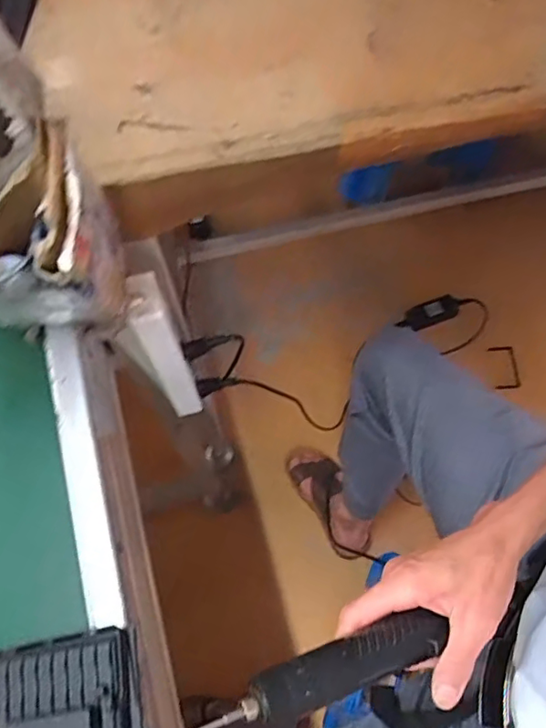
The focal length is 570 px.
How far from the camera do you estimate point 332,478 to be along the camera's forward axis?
115.1cm

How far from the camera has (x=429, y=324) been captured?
1397 millimetres

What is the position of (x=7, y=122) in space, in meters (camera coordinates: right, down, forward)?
(-0.158, -0.139, 0.393)

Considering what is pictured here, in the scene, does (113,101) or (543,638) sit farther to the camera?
(113,101)

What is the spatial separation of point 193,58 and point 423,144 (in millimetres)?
234

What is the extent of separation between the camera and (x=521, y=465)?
23.75 inches

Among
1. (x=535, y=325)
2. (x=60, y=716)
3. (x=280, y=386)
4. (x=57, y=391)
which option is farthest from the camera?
(x=535, y=325)

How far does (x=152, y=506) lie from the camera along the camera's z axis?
1056 millimetres

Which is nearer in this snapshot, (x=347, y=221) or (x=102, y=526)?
(x=102, y=526)

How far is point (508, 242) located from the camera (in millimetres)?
1574

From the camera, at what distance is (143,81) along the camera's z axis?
1.931 ft

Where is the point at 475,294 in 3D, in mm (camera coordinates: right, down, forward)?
(591, -187, 1670)

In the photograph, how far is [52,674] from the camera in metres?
0.351

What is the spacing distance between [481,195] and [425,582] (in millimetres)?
1290

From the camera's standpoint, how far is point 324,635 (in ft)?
3.559

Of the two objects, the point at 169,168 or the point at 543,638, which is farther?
the point at 169,168

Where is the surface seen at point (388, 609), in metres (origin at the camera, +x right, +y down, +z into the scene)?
(0.078, 0.167, 0.358)

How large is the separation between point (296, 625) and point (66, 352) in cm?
83.3

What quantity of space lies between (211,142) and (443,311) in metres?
0.947

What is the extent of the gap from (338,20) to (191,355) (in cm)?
37.5

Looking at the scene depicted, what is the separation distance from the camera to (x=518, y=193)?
1.471 m

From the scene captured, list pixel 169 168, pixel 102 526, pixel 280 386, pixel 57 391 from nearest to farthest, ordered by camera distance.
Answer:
pixel 102 526 → pixel 57 391 → pixel 169 168 → pixel 280 386

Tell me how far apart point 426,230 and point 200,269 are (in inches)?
23.16
